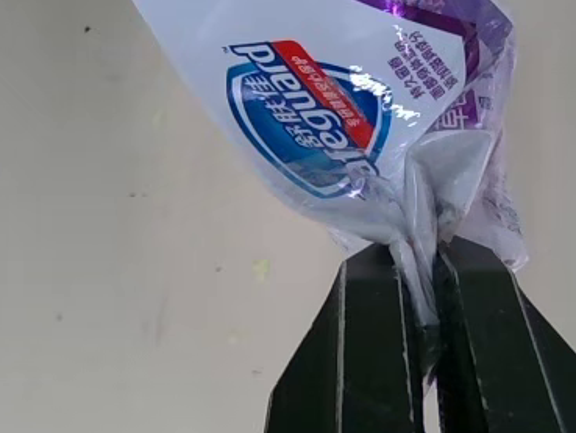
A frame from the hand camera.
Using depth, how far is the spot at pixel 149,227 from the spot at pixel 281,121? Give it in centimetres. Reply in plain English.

The Euclidean distance from the spot at pixel 149,227 to the spot at pixel 281,121 measures 9.3 cm.

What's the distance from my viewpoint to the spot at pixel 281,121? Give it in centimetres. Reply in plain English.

The spot at pixel 281,121 is at a depth of 10.2 cm.

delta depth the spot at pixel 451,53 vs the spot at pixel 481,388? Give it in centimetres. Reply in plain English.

Behind the spot at pixel 481,388, at a greater camera distance, sits the spot at pixel 451,53, by 4.3 cm.

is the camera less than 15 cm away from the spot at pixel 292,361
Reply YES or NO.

YES

